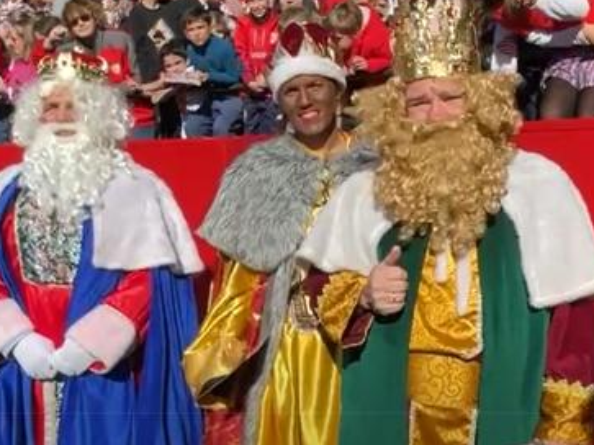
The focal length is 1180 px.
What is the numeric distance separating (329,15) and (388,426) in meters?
3.27

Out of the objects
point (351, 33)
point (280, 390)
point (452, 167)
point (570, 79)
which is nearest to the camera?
point (452, 167)

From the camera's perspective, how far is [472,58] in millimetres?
3069

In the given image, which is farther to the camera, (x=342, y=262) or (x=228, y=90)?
(x=228, y=90)

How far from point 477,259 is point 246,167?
3.75 ft

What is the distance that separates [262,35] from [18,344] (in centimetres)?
358

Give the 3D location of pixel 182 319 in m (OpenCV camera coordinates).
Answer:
(-0.40, 0.34, 4.13)

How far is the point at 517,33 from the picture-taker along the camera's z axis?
4.77 metres

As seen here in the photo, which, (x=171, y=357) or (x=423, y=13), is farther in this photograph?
(x=171, y=357)

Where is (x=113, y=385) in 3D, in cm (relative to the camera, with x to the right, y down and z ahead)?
(-61, 55, 396)

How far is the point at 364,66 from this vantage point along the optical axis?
583cm

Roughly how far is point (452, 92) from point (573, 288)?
584 millimetres

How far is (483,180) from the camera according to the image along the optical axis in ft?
9.63

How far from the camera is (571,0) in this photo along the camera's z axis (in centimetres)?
464

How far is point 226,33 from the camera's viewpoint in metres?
8.11

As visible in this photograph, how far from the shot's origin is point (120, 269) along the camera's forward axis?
12.8 feet

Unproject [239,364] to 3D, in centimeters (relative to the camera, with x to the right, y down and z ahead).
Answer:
(-18, 44, 366)

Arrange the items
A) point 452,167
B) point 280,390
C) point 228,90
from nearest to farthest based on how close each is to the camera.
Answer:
1. point 452,167
2. point 280,390
3. point 228,90

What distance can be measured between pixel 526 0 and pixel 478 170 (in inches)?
75.5

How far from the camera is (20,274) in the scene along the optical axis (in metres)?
3.99

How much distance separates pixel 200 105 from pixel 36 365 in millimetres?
3424

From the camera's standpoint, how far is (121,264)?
12.8 feet

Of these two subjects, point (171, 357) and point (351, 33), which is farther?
point (351, 33)
